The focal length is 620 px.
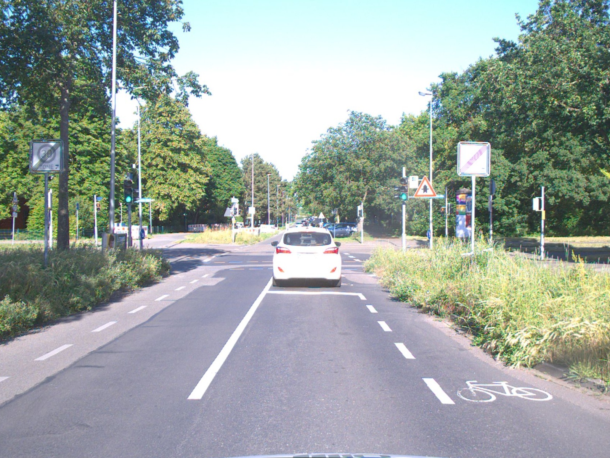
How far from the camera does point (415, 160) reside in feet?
218

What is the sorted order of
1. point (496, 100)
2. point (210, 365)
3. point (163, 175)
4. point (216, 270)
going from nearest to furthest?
1. point (210, 365)
2. point (216, 270)
3. point (496, 100)
4. point (163, 175)

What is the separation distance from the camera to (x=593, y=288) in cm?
884

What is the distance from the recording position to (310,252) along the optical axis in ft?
48.9

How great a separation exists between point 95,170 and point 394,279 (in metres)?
54.1

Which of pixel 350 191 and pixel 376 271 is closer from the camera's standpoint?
pixel 376 271

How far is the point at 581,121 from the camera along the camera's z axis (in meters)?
26.6

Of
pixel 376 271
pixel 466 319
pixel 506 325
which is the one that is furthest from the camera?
pixel 376 271

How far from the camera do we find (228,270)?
2169 centimetres

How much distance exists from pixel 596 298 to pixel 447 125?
61833 mm

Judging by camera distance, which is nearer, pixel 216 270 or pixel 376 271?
pixel 376 271

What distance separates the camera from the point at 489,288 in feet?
29.3

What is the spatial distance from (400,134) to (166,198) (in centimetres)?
3475

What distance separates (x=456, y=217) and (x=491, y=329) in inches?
1812

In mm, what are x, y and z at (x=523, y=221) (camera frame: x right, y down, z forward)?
(20407, -612, 57376)

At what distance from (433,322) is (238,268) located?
42.6ft

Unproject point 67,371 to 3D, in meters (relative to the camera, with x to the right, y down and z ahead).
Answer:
(-2.57, 1.47, 6.69)

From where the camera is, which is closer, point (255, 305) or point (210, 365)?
point (210, 365)

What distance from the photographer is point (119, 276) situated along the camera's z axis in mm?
14196

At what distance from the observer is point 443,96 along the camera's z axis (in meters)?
63.9

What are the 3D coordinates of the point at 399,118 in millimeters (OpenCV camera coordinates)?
(10510, -11676, 68170)

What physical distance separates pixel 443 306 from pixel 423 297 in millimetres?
1029

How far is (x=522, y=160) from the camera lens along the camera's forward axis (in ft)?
178
